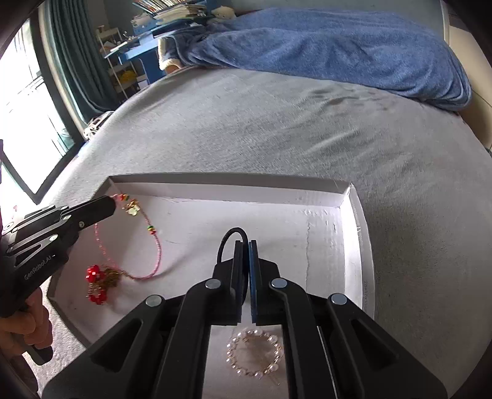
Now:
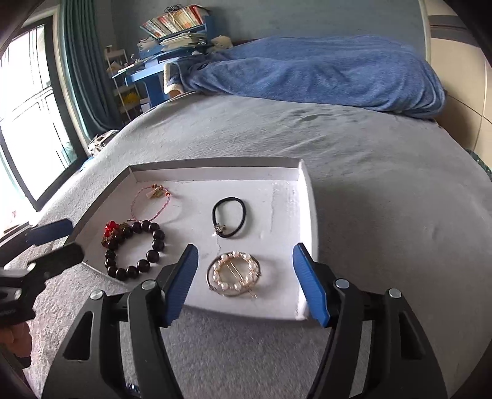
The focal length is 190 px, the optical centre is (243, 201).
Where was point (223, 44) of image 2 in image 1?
[225, 15]
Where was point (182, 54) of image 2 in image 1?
[179, 27]
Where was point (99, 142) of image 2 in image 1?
[95, 125]
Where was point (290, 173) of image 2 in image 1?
[330, 198]
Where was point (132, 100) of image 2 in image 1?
[129, 78]
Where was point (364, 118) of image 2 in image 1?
[392, 104]
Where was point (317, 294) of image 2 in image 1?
on the gripper
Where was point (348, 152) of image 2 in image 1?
[389, 156]
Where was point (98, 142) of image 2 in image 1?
[94, 125]
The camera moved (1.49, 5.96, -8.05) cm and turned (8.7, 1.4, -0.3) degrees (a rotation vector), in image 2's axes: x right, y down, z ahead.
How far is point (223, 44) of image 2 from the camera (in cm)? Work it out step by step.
Match in image 1: (225, 15)
Lens distortion: too large to triangulate
Depth by eye ≈ 111.9 cm
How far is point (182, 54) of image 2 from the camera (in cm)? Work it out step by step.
Match in image 1: (179, 27)
Lens distortion: too large to triangulate
Depth by eye ≈ 97.7 cm
